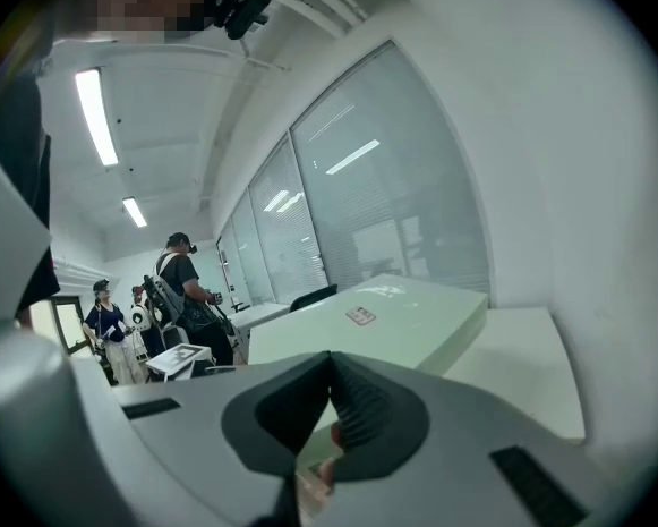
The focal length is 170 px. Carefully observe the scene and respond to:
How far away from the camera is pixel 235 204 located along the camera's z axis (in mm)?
2567

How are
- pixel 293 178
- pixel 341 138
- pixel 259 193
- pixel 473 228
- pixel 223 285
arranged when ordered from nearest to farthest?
pixel 473 228
pixel 341 138
pixel 293 178
pixel 259 193
pixel 223 285

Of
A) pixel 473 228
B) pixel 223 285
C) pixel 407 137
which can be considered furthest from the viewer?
pixel 223 285

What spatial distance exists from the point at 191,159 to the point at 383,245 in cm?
375.0

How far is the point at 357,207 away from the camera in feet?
3.473

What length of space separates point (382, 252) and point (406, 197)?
1.120 ft

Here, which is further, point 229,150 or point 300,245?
point 229,150

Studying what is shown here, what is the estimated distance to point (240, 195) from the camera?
2344 mm

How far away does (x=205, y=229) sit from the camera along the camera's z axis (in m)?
4.142

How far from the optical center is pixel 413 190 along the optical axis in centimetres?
79.1

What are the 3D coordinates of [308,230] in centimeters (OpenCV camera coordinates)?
(-17.3, -27.8, 142.6)

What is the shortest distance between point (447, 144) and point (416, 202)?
12.87 inches

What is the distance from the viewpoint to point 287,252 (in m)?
1.734

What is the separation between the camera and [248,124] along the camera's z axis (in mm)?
1865

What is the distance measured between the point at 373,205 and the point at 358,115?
2.012 feet

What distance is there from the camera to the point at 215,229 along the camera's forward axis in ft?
12.780

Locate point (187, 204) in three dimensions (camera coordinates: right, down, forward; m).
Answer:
(-3.703, -1.551, 3.624)

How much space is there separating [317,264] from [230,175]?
2504 mm

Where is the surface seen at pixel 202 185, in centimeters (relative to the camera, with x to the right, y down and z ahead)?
(-277.6, -171.7, 307.6)

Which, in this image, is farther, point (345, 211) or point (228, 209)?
point (228, 209)

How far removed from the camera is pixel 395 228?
91.1cm

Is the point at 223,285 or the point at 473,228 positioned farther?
the point at 223,285

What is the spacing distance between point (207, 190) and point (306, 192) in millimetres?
3747
